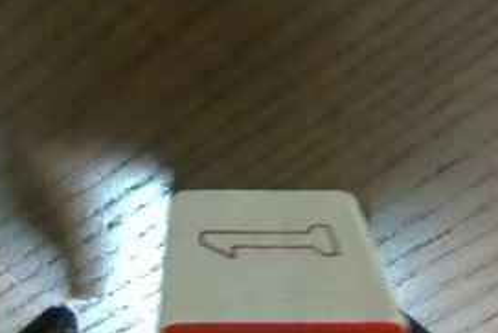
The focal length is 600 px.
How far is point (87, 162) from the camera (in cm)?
9.2
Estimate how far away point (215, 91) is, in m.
0.088
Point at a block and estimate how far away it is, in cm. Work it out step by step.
Position in the image: (282, 330)
Edges: (160, 328), (407, 328)
Size in the image = 407 - 160 = 247 px
Real size: about 2.9 cm
Distance = focal length * real size / size in the image = 600 * 2.9 / 247 = 7.0 cm
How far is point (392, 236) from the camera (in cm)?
9.9
